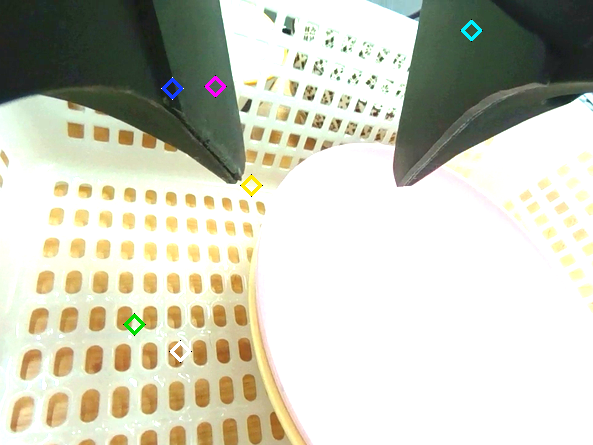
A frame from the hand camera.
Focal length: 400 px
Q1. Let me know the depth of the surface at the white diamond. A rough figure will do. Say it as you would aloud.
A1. sixteen centimetres

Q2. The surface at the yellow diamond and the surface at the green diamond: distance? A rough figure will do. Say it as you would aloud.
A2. ten centimetres

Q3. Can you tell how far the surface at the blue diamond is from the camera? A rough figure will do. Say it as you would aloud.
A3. eight centimetres

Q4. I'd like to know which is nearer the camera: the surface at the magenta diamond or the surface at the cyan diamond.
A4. the surface at the cyan diamond

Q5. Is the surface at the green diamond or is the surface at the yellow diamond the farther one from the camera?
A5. the surface at the yellow diamond

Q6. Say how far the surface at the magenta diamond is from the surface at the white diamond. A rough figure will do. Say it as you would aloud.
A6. ten centimetres

